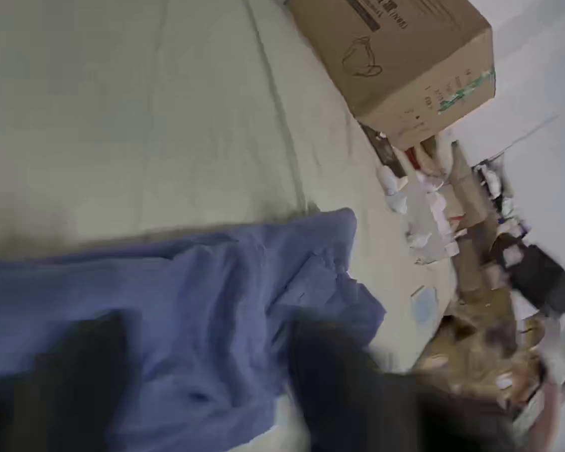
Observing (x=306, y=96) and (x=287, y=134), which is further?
(x=306, y=96)

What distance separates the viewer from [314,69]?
692mm

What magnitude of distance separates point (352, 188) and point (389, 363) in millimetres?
319

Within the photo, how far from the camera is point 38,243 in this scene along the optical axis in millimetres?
138

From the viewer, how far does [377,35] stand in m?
0.70

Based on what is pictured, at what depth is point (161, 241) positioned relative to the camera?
0.21 m

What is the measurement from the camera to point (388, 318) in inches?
19.15

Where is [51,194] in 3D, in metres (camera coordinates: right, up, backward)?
(-0.159, 0.019, -0.152)

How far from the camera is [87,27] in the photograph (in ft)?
0.68

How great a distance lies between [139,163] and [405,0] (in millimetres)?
881

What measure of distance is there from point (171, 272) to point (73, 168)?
110 millimetres

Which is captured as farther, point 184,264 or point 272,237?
point 272,237

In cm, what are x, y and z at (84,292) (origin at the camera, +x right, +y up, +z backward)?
(-10.9, -4.1, -13.2)

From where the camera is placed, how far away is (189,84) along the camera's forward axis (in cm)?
29.9

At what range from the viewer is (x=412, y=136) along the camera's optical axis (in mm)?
1028

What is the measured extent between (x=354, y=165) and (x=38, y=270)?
57.4cm

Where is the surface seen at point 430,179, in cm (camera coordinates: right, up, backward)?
(51.2, 14.2, -90.3)

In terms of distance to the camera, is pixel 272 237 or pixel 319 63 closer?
pixel 272 237

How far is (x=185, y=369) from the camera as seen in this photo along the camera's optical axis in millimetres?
183

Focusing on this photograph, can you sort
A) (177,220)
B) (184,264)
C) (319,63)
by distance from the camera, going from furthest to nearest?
1. (319,63)
2. (177,220)
3. (184,264)

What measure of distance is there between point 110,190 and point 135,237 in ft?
0.14

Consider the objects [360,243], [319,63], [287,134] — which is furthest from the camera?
[319,63]

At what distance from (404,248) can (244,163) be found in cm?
49.6
